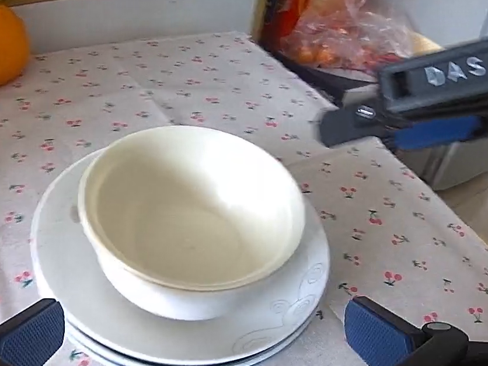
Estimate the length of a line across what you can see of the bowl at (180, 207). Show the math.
Actual size ≈ 11.4 cm
Edges: (78, 194), (304, 223)
Size in pixels = √((304 - 78)² + (223 - 194)²) = 228 px
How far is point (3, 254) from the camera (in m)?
0.27
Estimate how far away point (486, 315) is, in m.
0.28
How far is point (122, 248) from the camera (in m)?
0.22
